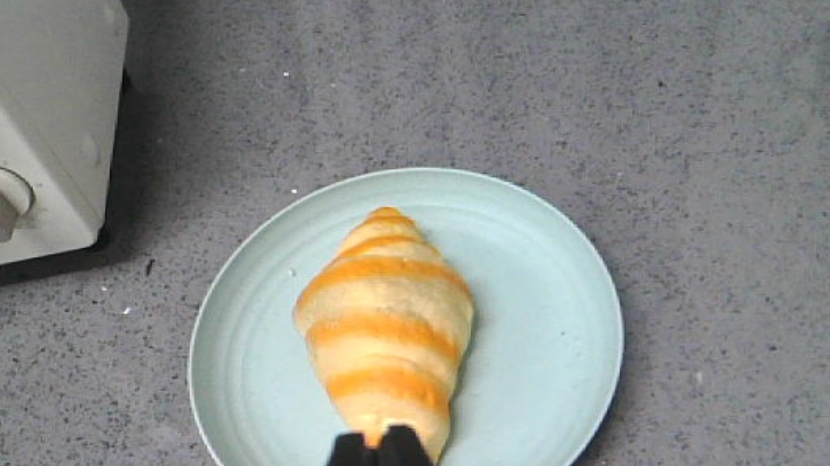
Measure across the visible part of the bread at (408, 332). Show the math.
Real size ≈ 8.0 cm
Endpoints: (331, 398), (465, 284)
Apparent size = √((465 − 331)² + (398 − 284)²) = 176 px
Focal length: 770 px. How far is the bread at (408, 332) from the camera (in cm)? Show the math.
Distance = focal length × real size / apparent size = 770 × 8.0 / 176 = 35.0 cm
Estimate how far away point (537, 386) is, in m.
0.351
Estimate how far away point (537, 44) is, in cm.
49.7
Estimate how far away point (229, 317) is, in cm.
39.1
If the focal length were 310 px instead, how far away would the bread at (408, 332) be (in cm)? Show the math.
Distance = focal length × real size / apparent size = 310 × 8.0 / 176 = 14.1 cm
